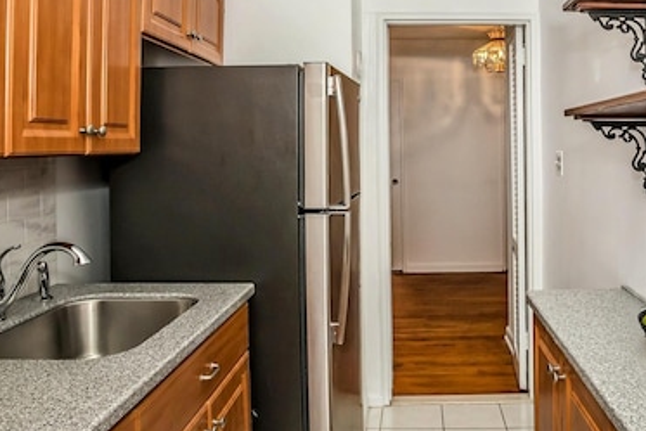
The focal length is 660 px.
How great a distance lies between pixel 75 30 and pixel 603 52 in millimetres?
1745

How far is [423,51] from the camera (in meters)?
6.50

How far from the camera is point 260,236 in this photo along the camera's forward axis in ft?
7.07

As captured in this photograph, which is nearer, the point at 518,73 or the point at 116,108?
the point at 116,108

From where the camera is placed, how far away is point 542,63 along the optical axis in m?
3.29

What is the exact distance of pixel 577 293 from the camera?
2052mm

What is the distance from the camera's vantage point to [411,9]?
335 centimetres

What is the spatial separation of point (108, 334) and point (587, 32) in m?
2.04

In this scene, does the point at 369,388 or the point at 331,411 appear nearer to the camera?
the point at 331,411

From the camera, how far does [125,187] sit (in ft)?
7.29

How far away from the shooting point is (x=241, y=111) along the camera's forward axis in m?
2.14

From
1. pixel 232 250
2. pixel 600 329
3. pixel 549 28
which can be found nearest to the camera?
pixel 600 329

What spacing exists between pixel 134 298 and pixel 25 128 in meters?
0.73

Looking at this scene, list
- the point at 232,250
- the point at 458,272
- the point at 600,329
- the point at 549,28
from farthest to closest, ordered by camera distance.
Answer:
the point at 458,272 > the point at 549,28 > the point at 232,250 > the point at 600,329

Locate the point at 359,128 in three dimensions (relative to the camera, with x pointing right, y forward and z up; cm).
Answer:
(17, 310, 41)

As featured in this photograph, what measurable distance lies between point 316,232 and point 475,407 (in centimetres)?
176

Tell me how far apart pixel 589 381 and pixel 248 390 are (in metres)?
1.11

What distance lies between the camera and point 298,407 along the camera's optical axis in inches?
86.7

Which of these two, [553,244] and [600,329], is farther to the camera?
[553,244]

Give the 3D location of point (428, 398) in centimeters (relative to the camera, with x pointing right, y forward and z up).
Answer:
(57, 352, -98)

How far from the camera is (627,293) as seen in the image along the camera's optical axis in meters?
2.05

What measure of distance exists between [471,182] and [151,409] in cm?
565

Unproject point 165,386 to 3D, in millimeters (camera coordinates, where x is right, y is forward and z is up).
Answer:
(-337, 1434, -367)
